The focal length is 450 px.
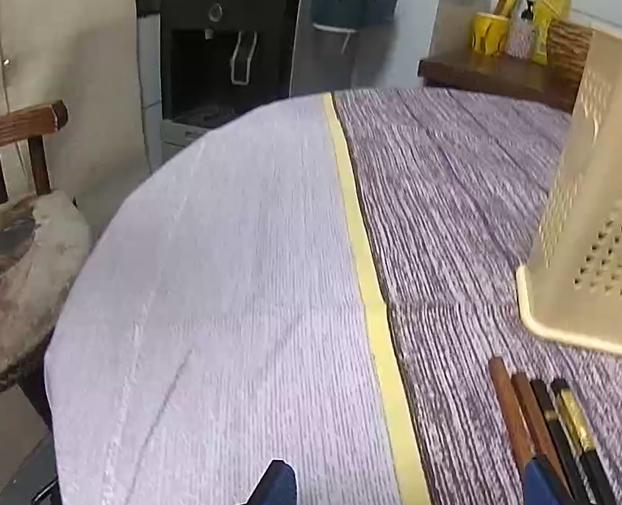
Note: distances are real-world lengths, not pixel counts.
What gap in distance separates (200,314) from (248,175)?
0.144 m

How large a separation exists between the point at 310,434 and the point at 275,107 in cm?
36.6

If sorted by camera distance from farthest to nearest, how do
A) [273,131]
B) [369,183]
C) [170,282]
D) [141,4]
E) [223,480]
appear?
1. [141,4]
2. [273,131]
3. [369,183]
4. [170,282]
5. [223,480]

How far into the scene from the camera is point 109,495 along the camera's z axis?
0.139 meters

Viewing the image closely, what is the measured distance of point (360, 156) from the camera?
0.357m

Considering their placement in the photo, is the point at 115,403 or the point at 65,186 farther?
the point at 65,186

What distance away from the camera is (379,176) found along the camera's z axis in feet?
1.105

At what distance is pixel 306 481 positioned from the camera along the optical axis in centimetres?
14.5

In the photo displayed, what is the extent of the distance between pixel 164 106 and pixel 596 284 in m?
0.917

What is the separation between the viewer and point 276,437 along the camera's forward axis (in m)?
0.161

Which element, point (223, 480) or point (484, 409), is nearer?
point (223, 480)

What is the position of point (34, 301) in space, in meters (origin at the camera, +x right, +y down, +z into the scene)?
(-0.281, 0.031, 0.390)

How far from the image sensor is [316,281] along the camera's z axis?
23.6 centimetres

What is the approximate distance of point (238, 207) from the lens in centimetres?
29.4

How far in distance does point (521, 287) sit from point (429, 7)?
0.767 m

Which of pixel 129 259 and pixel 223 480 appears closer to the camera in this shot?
pixel 223 480

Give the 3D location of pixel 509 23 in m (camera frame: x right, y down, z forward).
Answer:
(0.433, -0.584, 0.922)

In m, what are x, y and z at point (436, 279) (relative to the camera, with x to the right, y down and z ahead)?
(0.068, 0.014, 0.240)

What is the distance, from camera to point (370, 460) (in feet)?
0.499

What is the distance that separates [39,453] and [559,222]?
105.4cm

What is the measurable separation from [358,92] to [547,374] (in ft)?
1.387

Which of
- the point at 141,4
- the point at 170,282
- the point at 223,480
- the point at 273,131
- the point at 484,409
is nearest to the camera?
the point at 223,480

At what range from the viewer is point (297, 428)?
16.4 cm
